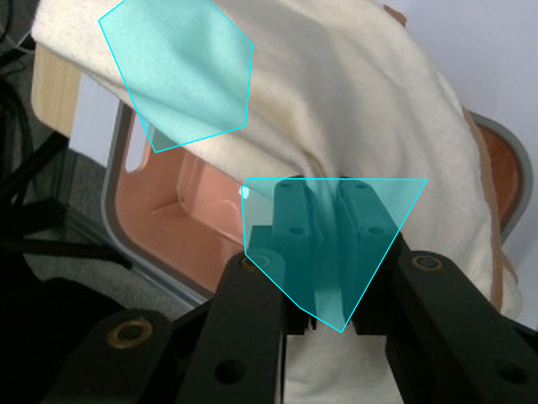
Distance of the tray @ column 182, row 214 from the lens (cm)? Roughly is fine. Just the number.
37
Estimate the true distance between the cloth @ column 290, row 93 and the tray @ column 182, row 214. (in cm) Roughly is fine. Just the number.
28
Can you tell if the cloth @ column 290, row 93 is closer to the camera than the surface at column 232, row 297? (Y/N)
N
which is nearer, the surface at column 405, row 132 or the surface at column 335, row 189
surface at column 335, row 189
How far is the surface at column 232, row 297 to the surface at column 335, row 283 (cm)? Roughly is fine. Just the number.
4
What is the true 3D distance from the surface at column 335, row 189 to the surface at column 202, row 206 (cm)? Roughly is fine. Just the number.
28
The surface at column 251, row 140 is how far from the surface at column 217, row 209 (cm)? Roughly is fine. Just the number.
26
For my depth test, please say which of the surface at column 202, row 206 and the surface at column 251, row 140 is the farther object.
surface at column 202, row 206
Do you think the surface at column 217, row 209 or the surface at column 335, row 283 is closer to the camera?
surface at column 335, row 283
